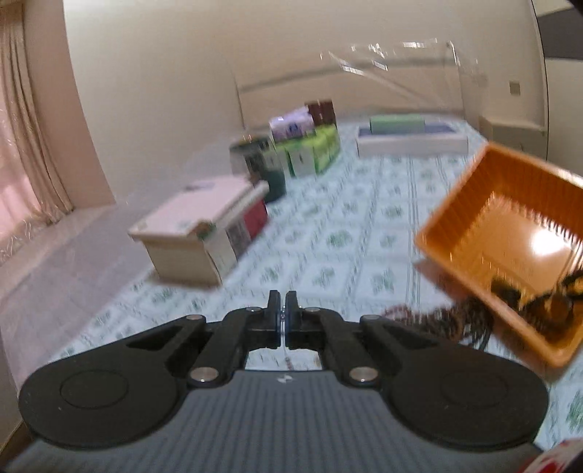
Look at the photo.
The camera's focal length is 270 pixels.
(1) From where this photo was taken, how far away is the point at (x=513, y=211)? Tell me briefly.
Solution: Estimated at 30cm.
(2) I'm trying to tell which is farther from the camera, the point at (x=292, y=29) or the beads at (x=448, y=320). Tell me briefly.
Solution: Probably the point at (x=292, y=29).
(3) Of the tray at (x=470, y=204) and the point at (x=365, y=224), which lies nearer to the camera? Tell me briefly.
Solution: Should be the tray at (x=470, y=204).
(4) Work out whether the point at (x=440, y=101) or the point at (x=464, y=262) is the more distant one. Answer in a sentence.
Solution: The point at (x=440, y=101) sits farther back.
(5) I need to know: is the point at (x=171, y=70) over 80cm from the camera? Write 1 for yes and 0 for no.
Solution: 1
